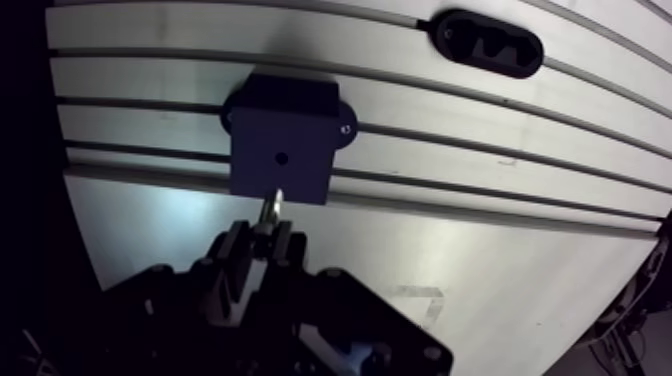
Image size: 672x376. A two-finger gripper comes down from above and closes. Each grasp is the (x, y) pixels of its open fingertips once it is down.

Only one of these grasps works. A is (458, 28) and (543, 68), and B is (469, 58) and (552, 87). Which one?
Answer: A

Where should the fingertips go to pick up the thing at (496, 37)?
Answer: [[494, 81], [510, 23]]

